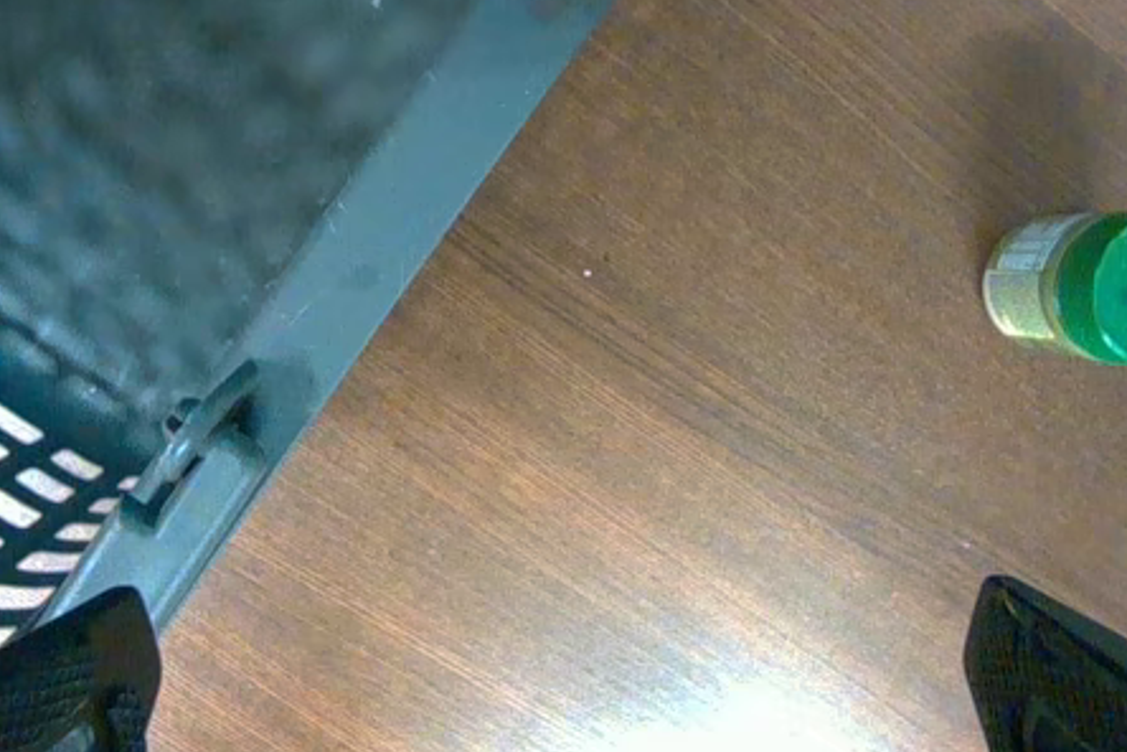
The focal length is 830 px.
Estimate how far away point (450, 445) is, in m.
0.41
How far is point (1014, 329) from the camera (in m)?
0.41
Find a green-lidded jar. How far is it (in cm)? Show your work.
Position in the image: (1110, 285)
Edges: (1114, 214), (1114, 364)
Size in the image = 364 - 214 = 150 px
True size ≈ 6.3 cm
Depth = focal length * true size / size in the image = 830 * 6.3 / 150 = 34.9 cm
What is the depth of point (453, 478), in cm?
41.2
